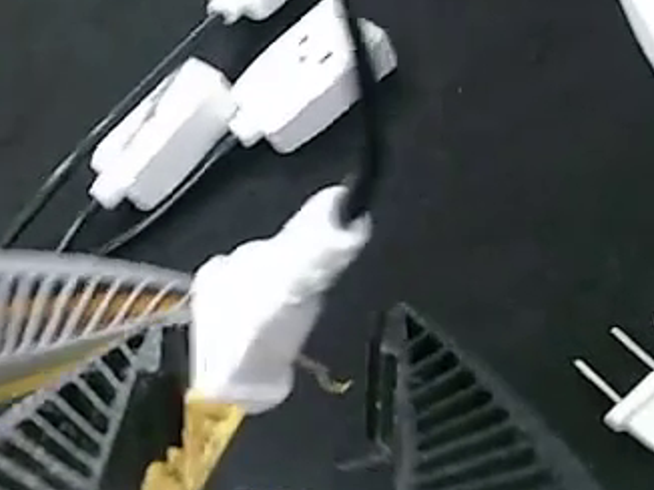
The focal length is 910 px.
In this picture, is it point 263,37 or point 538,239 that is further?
point 263,37

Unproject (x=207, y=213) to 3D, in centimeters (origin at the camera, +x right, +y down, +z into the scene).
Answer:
(-4.0, -1.0, 30.5)

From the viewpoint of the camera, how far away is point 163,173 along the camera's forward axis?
29.9 centimetres

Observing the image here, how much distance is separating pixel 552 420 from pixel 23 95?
0.756 feet

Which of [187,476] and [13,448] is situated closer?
[13,448]

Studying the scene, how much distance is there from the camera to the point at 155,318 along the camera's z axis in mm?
153

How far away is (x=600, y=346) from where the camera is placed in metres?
0.254

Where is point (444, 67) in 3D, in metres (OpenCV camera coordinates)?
(0.038, -0.058, 0.301)

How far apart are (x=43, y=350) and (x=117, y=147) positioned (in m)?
0.168

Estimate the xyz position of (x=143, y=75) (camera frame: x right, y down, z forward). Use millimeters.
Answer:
(-69, -64, 337)

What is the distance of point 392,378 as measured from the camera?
0.382 feet

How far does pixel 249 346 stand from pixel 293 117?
16.9 cm

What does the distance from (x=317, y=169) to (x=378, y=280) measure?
45mm

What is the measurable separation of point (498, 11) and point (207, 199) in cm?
11.4

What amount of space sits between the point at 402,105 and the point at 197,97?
0.067 m

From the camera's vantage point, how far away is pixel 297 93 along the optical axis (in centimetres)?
29.2

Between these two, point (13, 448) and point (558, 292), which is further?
point (558, 292)

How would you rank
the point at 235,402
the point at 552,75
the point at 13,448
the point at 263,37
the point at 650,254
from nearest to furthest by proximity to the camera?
the point at 13,448
the point at 235,402
the point at 650,254
the point at 552,75
the point at 263,37

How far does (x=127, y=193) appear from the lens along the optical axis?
0.302 metres

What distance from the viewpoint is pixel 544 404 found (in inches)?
9.95

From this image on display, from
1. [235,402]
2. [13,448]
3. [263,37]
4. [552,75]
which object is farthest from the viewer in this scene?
[263,37]

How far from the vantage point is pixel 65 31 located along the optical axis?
358 mm

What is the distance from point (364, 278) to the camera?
280mm
